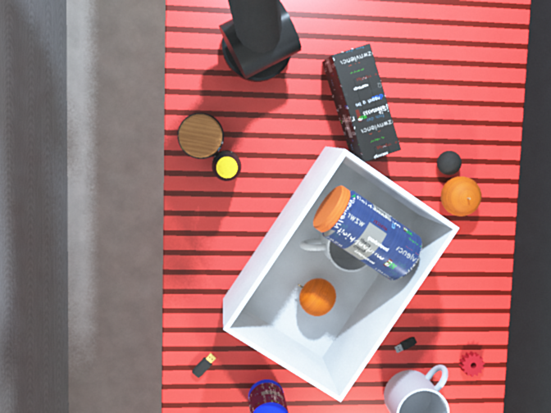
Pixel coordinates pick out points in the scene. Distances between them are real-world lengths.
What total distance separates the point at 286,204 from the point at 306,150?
9.3cm

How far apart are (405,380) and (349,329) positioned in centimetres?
13.1

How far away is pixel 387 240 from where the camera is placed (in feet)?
3.05

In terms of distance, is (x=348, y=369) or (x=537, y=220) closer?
(x=348, y=369)

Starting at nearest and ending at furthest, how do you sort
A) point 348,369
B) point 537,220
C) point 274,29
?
point 274,29 < point 348,369 < point 537,220

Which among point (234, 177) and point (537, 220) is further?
point (537, 220)

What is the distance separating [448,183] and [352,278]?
0.22m

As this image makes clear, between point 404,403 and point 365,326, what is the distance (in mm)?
208

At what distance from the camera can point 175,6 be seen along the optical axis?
40.82 inches

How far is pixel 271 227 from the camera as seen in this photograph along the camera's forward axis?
108.0cm

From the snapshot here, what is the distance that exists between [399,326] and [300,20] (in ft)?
1.74

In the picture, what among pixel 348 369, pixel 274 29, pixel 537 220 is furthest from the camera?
pixel 537 220

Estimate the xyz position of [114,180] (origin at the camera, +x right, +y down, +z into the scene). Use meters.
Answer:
(-0.454, -0.073, 1.900)

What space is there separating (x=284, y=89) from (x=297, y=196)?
0.570 feet

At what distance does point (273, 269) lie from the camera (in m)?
1.09

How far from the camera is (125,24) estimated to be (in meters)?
1.85

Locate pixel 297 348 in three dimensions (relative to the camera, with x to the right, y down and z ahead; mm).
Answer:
(35, 227, 1062)

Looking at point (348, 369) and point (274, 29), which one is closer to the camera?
point (274, 29)

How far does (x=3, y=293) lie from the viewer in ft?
4.43

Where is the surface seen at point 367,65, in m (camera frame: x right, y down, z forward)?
(0.135, -0.208, 0.975)

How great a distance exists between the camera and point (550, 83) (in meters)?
1.20

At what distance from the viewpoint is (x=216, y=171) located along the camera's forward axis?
97.9 cm

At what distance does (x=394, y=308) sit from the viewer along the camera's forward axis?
958 mm
